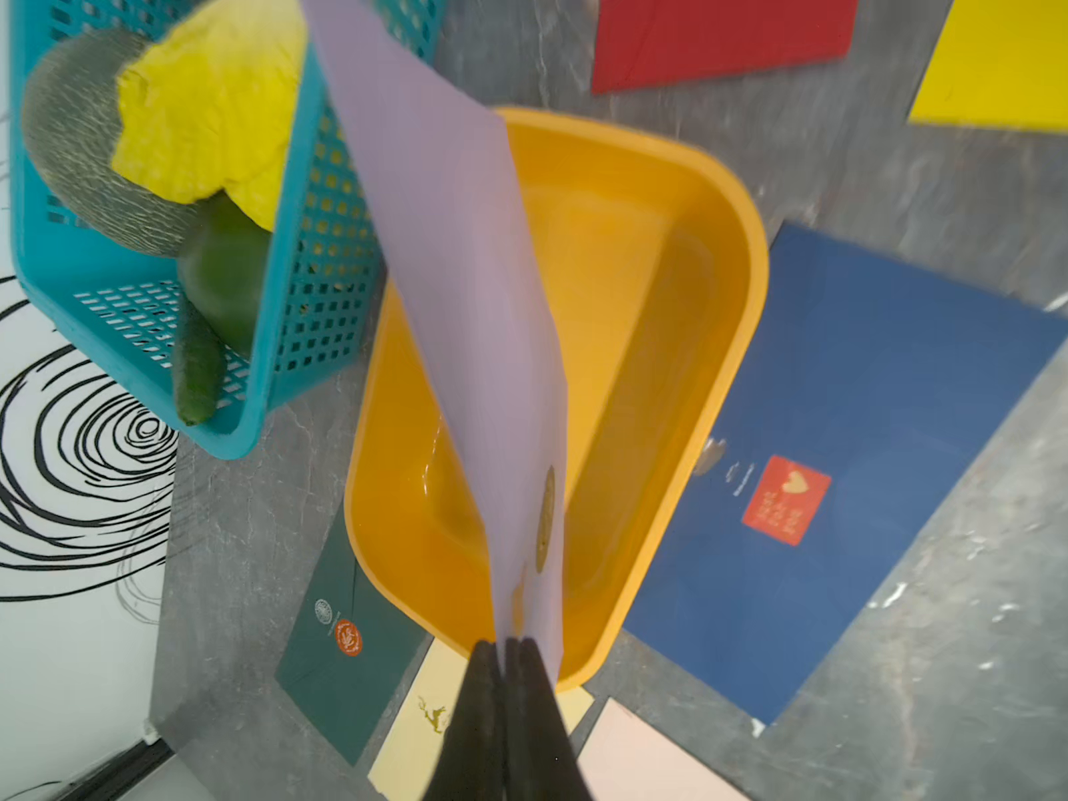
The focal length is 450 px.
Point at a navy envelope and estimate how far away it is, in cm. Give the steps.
Location: (891, 362)
Edges: (668, 656), (930, 272)
Apparent span = sqrt((930 - 668)^2 + (656 - 272)^2) = 465 px
Real span ≈ 21.9 cm
Depth = focal length * real span / apparent span = 450 * 21.9 / 465 = 21.2 cm
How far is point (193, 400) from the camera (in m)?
0.23
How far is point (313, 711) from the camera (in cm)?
40.0
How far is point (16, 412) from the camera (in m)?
0.34
